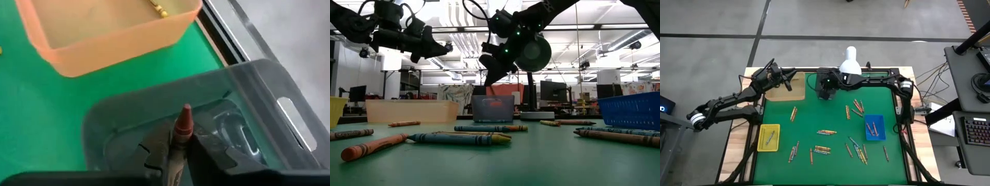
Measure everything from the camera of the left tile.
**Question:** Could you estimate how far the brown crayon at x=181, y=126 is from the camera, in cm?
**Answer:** About 8.7 cm from the camera.

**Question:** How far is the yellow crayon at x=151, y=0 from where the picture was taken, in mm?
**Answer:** Close to 300 mm.

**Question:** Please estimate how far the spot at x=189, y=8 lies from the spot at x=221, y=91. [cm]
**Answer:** About 11.3 cm, straight-line.

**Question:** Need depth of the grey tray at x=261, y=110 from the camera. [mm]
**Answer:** Approximately 235 mm.

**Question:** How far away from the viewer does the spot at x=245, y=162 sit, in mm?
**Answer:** The depth is 64 mm.

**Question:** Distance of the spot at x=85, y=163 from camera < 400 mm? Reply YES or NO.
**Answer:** YES

